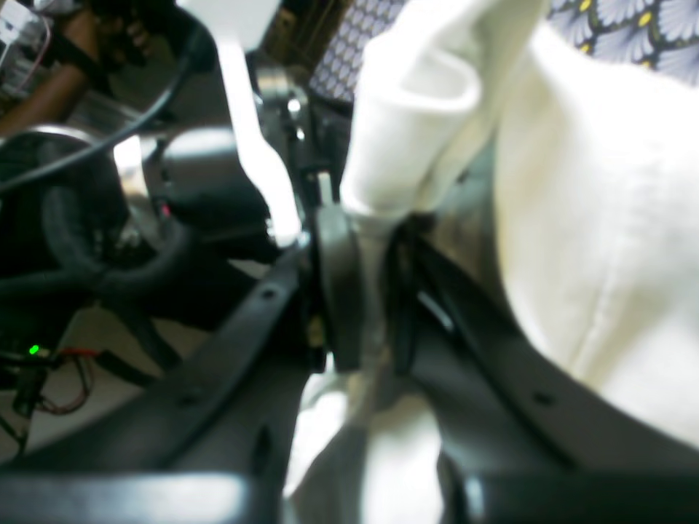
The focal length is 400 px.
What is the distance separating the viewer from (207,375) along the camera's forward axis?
64 mm

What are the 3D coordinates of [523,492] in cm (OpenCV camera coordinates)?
(1.7, 2.2, 3.7)

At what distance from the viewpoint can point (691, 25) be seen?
0.153 m

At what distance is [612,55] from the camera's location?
17.9cm

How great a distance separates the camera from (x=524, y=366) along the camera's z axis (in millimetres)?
62

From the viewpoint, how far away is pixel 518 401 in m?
0.055

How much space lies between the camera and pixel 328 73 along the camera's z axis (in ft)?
1.581

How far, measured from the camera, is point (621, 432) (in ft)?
0.164

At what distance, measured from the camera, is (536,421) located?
0.051 metres

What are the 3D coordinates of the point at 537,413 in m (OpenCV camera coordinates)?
(0.026, 0.020, 0.053)

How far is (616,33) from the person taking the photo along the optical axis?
18.0 cm
